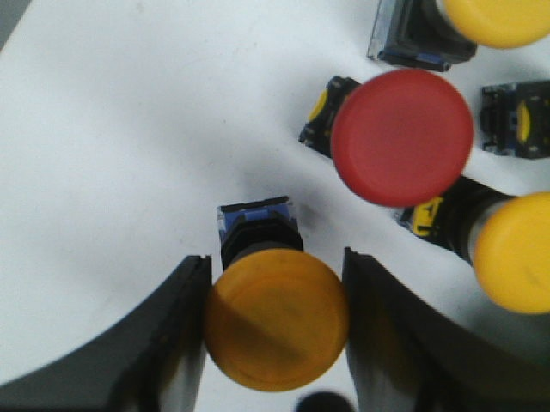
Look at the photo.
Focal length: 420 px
Prompt: Asked to hand over the left-hand one of the two as seen in the picture, which would you give, the red button at pixel [401, 139] or the yellow button at pixel [278, 315]?
1) the red button 2) the yellow button
Response: 2) the yellow button

Prompt: Which direction should a lid resting on the red button at pixel [401, 139] be shifted in the image to cover the yellow button at pixel [278, 315] instead, right or left?
1) left 2) right
Response: 1) left

Prompt: If you swept your eyes down from the top edge of the picture, which of the yellow button at pixel [278, 315] or the red button at pixel [401, 139] would you come to first?
1) the red button 2) the yellow button
Response: 1) the red button

